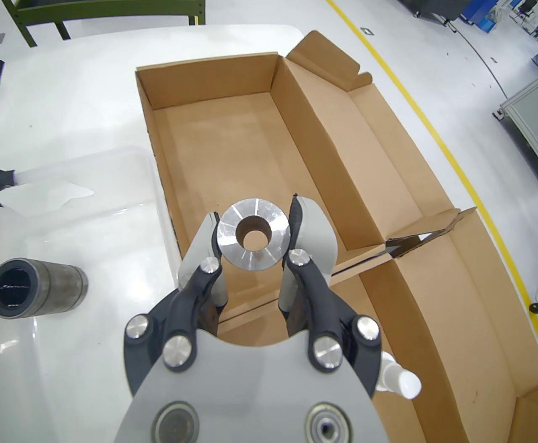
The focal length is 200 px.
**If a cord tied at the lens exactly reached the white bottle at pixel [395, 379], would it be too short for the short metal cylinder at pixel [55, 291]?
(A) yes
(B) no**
A

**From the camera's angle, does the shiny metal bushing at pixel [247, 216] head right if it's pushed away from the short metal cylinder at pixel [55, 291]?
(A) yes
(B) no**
A

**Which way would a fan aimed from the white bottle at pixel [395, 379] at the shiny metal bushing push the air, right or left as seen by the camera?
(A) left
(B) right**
A

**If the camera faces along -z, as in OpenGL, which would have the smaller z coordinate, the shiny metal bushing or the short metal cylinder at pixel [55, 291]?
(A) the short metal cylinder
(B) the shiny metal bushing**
A

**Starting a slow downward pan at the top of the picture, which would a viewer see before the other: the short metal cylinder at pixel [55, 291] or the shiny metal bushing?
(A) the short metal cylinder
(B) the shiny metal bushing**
B

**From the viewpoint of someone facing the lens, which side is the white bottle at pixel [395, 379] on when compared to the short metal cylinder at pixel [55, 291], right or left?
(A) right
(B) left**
B

